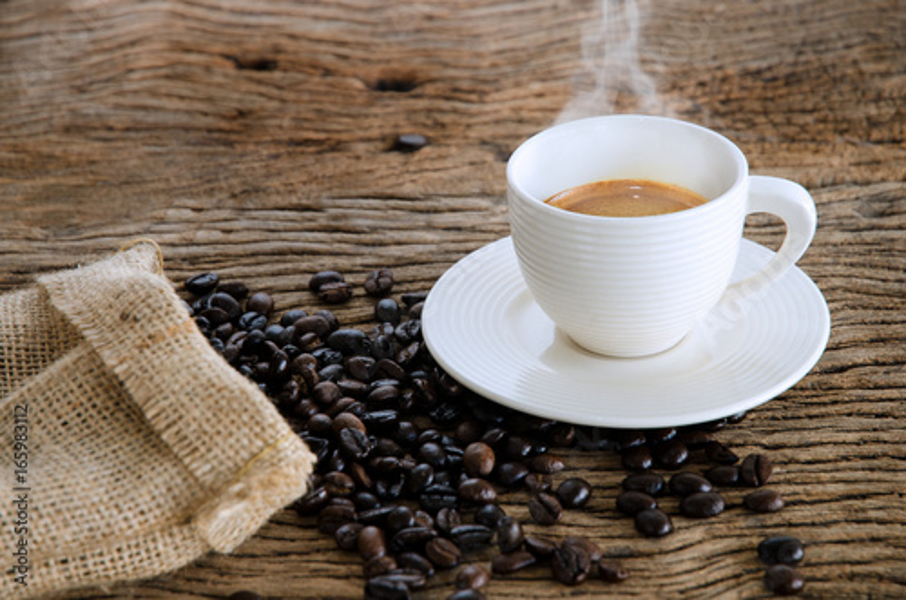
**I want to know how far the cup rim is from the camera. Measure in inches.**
18.8 in.

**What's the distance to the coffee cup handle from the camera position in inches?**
20.2 in.

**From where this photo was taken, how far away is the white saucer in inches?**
19.8 in.

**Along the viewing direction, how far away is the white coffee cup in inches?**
19.1 in.

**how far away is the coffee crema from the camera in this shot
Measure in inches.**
21.5 in.

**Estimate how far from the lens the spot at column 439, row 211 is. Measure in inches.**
26.6 in.

